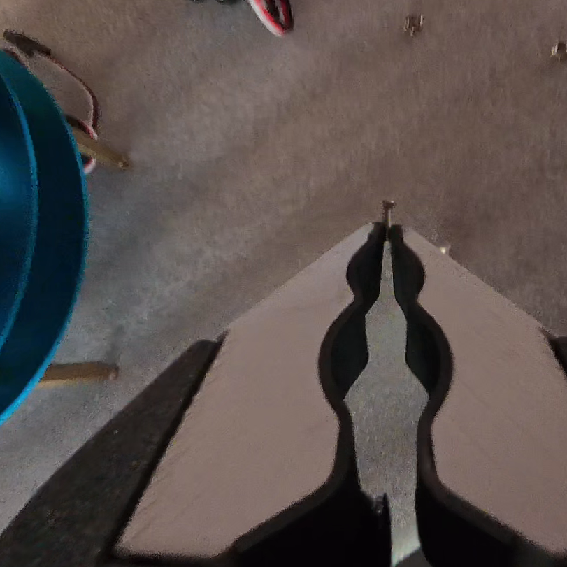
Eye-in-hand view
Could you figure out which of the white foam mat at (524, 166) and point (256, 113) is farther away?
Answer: point (256, 113)
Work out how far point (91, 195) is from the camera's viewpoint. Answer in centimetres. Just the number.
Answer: 21.0
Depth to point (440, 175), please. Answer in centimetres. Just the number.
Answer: 16.6
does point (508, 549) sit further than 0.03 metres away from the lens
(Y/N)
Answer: Y.
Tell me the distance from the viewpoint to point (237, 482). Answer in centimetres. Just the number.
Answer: 7.4
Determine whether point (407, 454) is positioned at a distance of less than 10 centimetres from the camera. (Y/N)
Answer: N.
